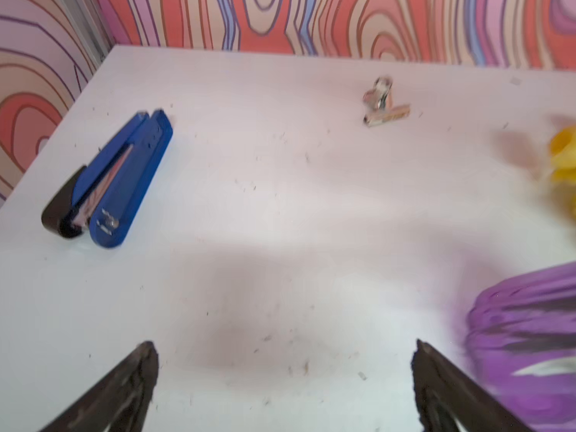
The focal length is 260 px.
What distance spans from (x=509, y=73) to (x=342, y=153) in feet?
1.12

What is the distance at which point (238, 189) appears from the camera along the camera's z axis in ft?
0.91

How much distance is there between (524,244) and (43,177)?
0.50 meters

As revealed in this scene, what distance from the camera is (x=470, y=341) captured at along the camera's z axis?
0.20 meters

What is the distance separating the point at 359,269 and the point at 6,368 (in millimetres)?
285

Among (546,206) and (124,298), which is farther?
(546,206)

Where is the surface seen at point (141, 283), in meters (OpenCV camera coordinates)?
(-0.128, 0.055, 0.222)

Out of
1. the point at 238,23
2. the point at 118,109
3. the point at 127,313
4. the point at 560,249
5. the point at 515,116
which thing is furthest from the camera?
the point at 238,23

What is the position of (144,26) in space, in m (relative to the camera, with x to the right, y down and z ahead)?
(-0.238, -0.293, 0.413)

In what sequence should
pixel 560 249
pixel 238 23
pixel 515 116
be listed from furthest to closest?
pixel 238 23 → pixel 515 116 → pixel 560 249

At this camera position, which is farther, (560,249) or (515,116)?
(515,116)

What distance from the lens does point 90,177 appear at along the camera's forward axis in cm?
24.2

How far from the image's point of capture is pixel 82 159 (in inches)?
11.26

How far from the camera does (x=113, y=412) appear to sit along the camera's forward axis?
0.07m

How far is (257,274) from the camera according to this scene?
231 millimetres

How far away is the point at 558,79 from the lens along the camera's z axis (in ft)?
1.39

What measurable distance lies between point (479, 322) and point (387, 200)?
126mm

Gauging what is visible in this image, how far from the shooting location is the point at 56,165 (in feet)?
0.92

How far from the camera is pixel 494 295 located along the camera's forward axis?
202 millimetres

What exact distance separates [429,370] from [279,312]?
0.477 ft

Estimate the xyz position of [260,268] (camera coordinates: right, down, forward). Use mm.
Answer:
(-25, 44, 235)

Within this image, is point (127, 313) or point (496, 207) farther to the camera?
point (496, 207)

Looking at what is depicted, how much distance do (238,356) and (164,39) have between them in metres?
0.48
